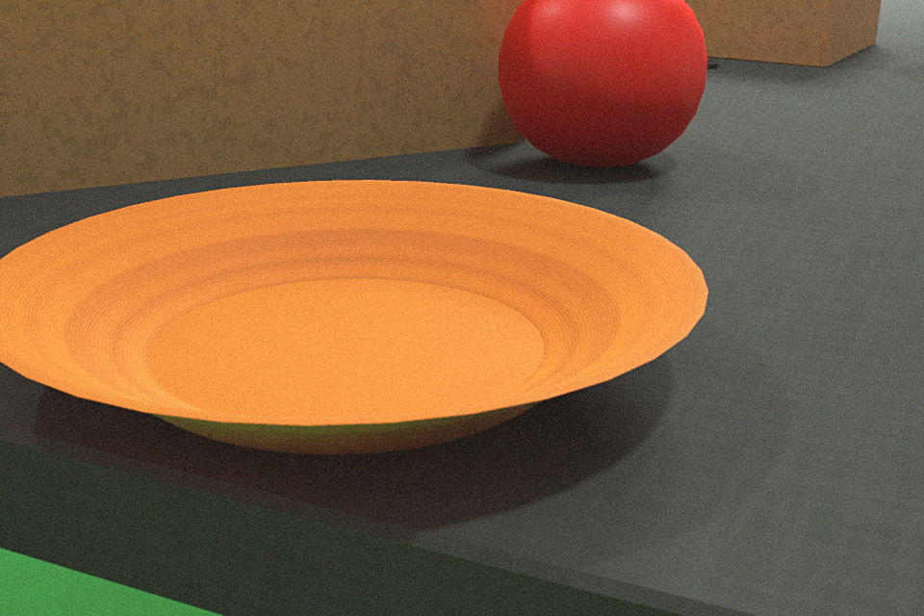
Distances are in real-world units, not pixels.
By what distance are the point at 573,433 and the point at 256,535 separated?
66 millimetres

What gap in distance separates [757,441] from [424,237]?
12.1cm

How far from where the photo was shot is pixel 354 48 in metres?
0.447

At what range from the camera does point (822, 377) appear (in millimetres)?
268

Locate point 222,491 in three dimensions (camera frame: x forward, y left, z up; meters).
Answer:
(0.220, 0.044, -0.034)

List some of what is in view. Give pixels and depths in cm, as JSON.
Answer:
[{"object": "plate", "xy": [343, 310], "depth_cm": 29.4}]

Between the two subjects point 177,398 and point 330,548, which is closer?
point 330,548

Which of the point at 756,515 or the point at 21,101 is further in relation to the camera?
the point at 21,101

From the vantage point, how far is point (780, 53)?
2.270ft

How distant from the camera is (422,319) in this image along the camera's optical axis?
0.289m

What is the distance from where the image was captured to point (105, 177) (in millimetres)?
420

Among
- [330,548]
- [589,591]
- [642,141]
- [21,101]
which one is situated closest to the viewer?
[589,591]

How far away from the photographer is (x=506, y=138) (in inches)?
19.25

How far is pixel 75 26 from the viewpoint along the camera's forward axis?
0.399m

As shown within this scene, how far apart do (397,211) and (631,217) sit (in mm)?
92

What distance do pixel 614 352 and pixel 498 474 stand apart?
0.038 metres

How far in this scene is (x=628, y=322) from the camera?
26.0 cm

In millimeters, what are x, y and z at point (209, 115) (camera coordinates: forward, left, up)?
(429, 91, 70)
